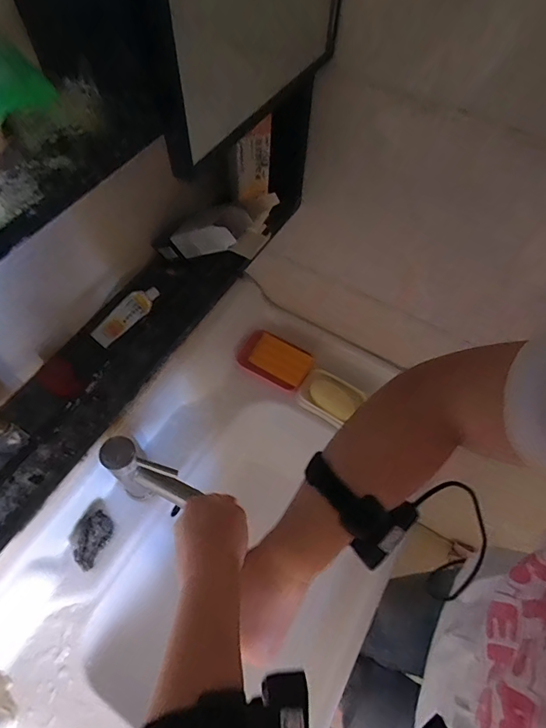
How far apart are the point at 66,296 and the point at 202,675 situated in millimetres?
355

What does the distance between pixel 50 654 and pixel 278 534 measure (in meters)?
0.443

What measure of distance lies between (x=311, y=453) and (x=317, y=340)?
0.720 feet

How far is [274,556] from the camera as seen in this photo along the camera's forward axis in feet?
1.237

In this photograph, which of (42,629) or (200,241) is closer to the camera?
(200,241)

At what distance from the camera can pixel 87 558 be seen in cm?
61.5

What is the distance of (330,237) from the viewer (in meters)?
0.624

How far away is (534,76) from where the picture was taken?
31.0 cm

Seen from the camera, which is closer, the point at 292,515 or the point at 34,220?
the point at 34,220

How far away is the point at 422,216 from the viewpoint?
20.86 inches

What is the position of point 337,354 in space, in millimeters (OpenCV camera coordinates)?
(125, -17, 805)

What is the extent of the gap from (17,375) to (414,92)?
0.502 metres

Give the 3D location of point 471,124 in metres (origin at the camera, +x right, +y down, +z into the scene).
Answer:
(0.200, -0.241, 0.416)

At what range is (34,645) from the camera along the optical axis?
0.581 meters

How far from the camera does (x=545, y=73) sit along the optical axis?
303mm

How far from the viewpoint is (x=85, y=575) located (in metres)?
0.622

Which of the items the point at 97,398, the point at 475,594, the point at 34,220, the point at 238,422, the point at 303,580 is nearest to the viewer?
the point at 34,220

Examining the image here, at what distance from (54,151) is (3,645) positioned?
0.641m

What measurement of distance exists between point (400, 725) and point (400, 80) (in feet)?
2.930

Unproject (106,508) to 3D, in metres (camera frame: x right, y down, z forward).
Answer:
(-0.264, 0.229, 0.666)

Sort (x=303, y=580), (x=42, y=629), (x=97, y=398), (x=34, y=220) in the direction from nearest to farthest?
(x=34, y=220) → (x=303, y=580) → (x=97, y=398) → (x=42, y=629)

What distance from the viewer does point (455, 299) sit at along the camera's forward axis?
1.921 feet

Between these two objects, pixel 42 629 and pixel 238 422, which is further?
pixel 238 422
